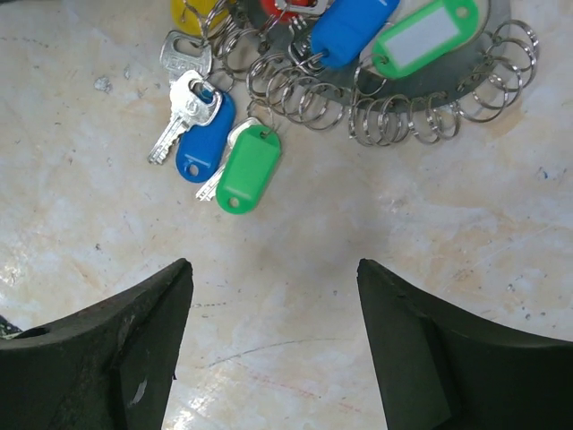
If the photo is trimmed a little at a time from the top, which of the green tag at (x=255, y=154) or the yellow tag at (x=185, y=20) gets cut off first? the yellow tag
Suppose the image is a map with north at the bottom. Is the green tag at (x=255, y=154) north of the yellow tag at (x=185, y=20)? yes
